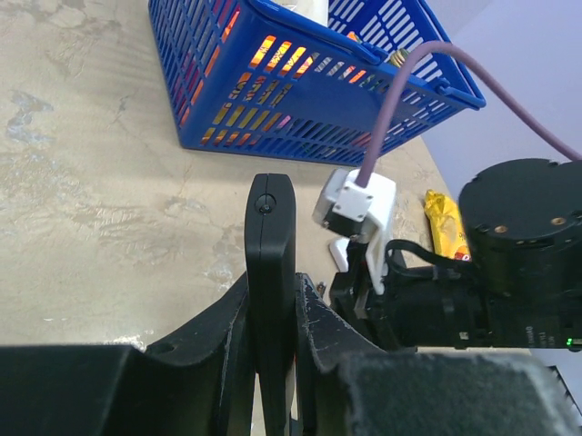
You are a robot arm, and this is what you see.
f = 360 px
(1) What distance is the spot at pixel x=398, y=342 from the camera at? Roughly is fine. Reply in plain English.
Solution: The estimated depth of the spot at pixel x=398, y=342 from the camera is 9 in.
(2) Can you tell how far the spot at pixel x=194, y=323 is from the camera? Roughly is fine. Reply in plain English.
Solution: The camera sees the spot at pixel x=194, y=323 at a depth of 4 in.
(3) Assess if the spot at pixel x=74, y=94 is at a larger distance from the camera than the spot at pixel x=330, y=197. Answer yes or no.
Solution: yes
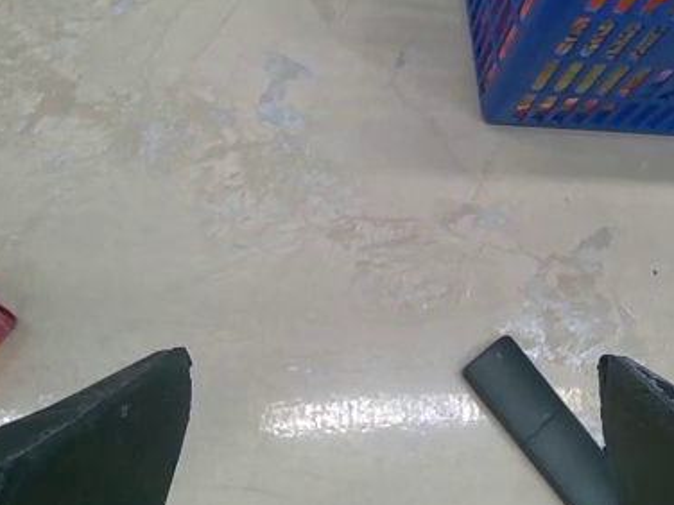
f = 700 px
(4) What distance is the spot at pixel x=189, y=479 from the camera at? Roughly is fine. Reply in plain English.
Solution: The estimated depth of the spot at pixel x=189, y=479 from the camera is 15 in.
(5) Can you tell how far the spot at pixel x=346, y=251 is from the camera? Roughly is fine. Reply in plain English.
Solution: The camera sees the spot at pixel x=346, y=251 at a depth of 17 in.
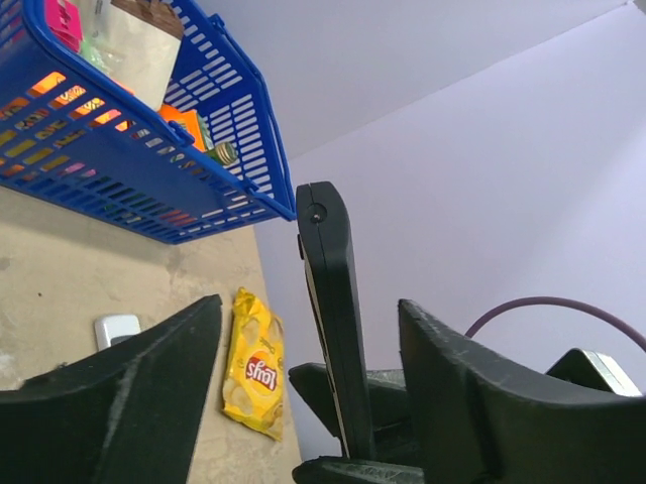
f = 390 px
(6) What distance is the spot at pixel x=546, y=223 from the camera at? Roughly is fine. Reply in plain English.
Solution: The estimated depth of the spot at pixel x=546, y=223 from the camera is 30 in.
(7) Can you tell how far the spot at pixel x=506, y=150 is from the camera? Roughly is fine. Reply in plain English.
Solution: The camera sees the spot at pixel x=506, y=150 at a depth of 32 in.
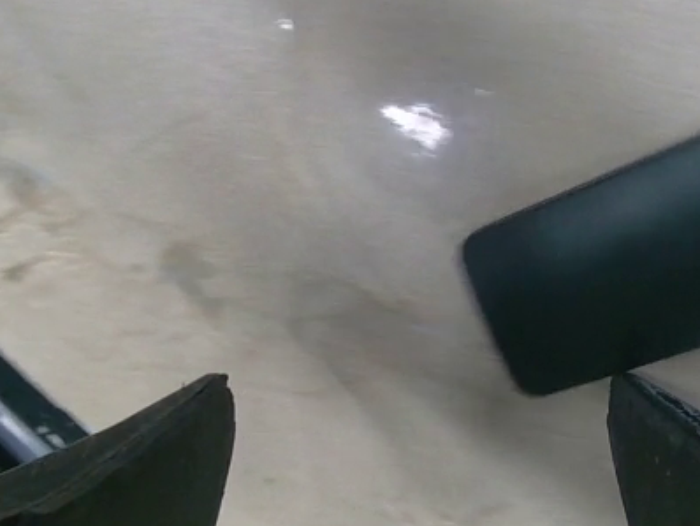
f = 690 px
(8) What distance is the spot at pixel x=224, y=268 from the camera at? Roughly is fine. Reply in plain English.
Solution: The estimated depth of the spot at pixel x=224, y=268 from the camera is 7 in.
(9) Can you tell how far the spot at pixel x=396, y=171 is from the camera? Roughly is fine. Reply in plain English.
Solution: The camera sees the spot at pixel x=396, y=171 at a depth of 6 in.
